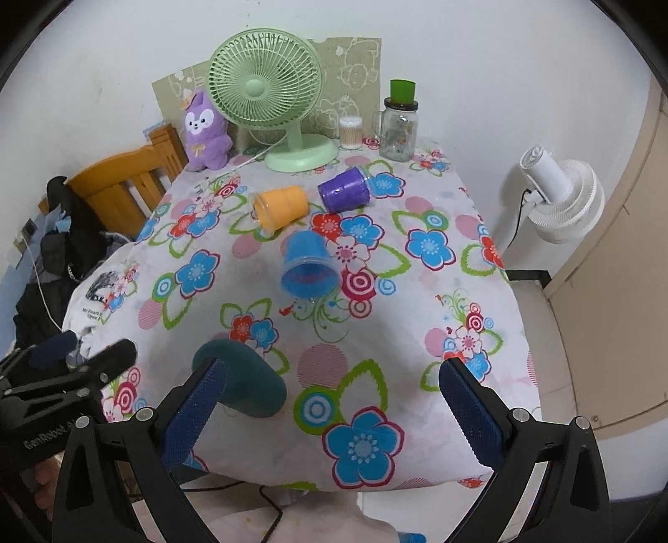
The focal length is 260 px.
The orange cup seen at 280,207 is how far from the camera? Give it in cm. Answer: 36.9 centimetres
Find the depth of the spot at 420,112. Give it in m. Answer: 0.528 metres
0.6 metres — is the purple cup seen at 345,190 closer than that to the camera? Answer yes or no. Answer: Yes
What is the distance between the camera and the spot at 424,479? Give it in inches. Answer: 8.0 inches
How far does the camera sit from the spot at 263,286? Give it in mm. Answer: 353 millimetres
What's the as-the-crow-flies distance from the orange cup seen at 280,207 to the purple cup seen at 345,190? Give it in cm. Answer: 10.5 centimetres
